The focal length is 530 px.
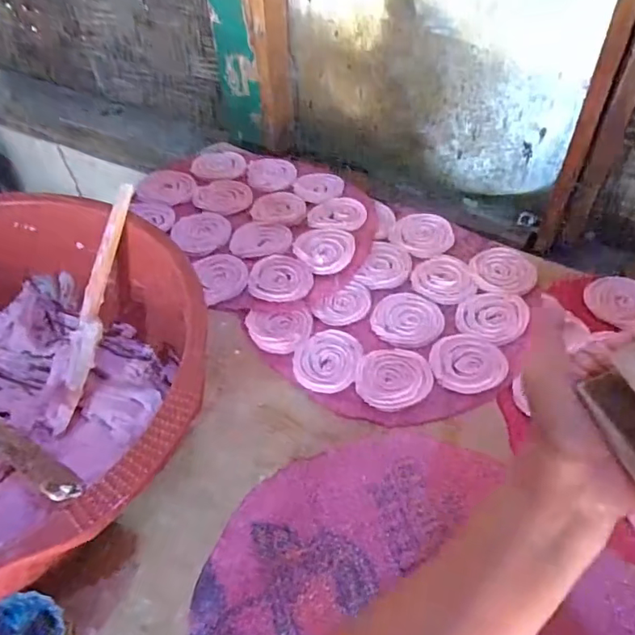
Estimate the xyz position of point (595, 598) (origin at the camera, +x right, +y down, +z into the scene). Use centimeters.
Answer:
(20.9, 21.2, 40.1)

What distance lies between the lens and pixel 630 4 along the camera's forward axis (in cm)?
53.8

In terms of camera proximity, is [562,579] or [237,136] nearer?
[562,579]

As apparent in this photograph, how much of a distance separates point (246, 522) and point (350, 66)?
0.674m

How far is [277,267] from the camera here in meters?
0.632

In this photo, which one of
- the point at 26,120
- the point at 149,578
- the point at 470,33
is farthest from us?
the point at 26,120

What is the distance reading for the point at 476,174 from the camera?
82.6 cm

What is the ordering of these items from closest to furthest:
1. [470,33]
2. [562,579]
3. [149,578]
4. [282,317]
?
1. [562,579]
2. [149,578]
3. [282,317]
4. [470,33]

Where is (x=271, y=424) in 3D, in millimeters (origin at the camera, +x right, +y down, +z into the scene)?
(-44, 104, 514)

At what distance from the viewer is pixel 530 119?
0.721 metres

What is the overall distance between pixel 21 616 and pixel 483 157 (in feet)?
2.530

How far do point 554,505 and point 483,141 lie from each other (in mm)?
625

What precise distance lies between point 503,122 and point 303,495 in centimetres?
58.0

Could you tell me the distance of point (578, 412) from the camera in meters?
0.298

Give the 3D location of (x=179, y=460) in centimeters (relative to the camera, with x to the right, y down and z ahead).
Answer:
(-12.5, 13.0, 48.3)

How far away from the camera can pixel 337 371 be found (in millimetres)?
549

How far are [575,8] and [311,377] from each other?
1.701ft

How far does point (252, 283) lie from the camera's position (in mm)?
620

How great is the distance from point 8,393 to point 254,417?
0.817 feet

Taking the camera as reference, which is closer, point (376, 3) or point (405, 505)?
point (405, 505)

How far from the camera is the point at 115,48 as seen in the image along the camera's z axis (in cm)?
113.4

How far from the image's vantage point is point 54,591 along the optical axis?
394 mm
